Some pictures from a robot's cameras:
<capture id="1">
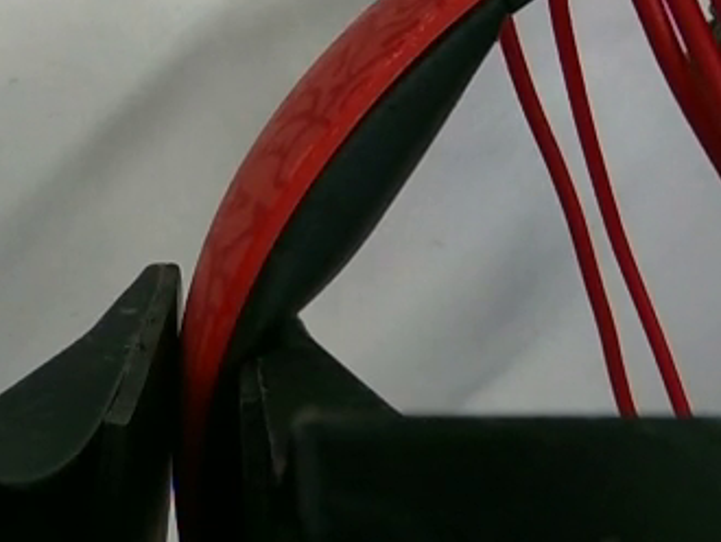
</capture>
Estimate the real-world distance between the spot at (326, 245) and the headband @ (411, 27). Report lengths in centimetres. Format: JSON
{"answer_cm": 2.8}
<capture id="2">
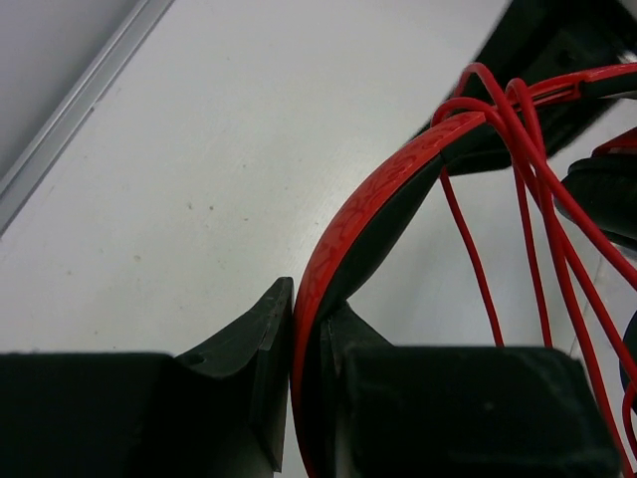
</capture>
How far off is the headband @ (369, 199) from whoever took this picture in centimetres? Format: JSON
{"answer_cm": 10.2}
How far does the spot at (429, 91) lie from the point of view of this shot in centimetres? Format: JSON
{"answer_cm": 55.2}
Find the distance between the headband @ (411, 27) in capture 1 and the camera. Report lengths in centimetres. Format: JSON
{"answer_cm": 10.0}
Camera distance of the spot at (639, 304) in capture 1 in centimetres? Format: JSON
{"answer_cm": 37.3}
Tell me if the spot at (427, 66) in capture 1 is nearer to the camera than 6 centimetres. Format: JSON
{"answer": false}
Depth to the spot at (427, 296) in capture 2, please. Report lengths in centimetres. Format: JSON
{"answer_cm": 48.8}
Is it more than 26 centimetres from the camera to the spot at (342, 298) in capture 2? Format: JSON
{"answer": false}
